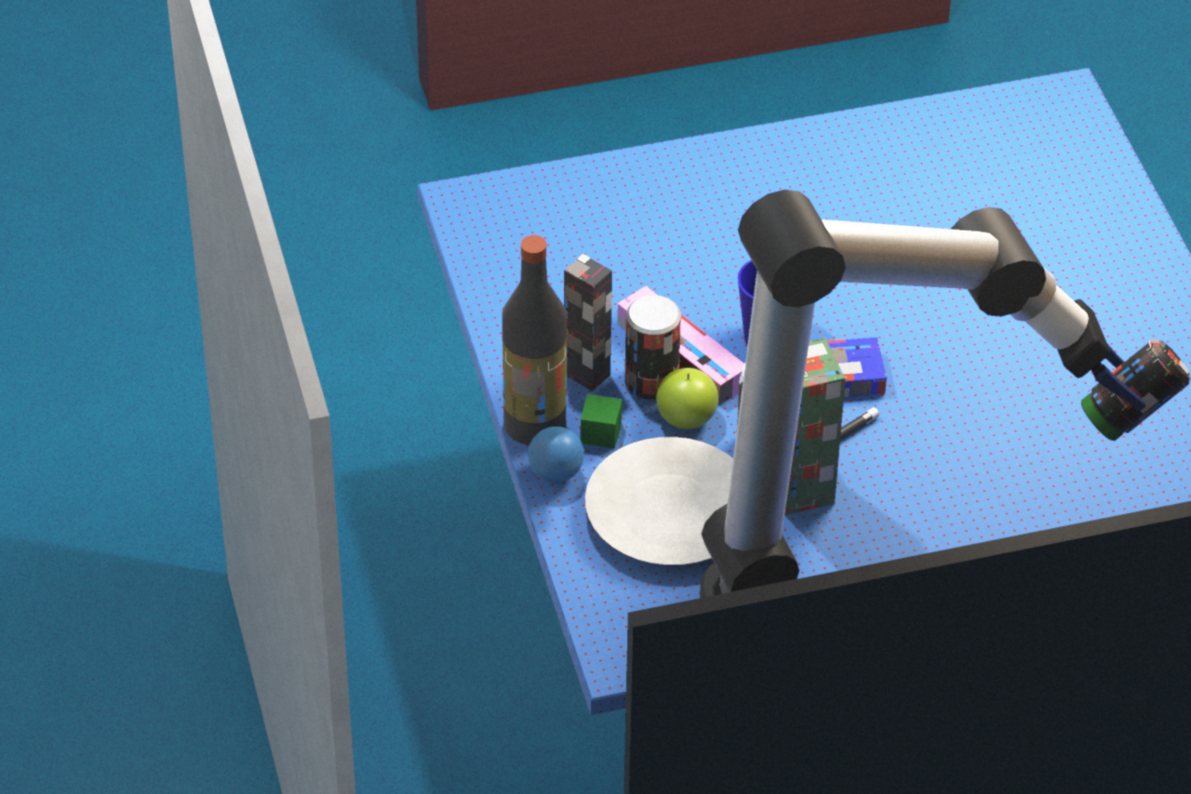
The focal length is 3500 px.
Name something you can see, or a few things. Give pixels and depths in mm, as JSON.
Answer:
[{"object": "ball", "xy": [555, 455], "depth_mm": 4128}, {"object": "plate", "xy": [659, 497], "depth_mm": 4155}]

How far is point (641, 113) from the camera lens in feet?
18.681

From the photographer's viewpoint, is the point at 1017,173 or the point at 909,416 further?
the point at 1017,173

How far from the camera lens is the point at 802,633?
3638 mm

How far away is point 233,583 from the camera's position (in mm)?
4925

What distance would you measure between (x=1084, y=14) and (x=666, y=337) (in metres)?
1.922

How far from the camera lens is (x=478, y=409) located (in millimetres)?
5237

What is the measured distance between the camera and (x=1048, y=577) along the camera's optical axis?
3.679 meters

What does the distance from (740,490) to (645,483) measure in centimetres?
31.6

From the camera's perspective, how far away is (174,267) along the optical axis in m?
5.441

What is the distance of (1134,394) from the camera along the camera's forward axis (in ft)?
13.038

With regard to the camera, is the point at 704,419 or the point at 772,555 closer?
the point at 772,555

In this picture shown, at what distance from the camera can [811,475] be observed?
4.104 m

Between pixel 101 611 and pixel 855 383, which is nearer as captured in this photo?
pixel 855 383

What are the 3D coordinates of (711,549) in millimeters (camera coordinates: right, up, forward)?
(131, -173, 3974)

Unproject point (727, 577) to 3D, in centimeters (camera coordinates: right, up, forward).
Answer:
(14.8, -20.4, 394.2)

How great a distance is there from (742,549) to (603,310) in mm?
415

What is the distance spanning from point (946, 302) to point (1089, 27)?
62.63 inches
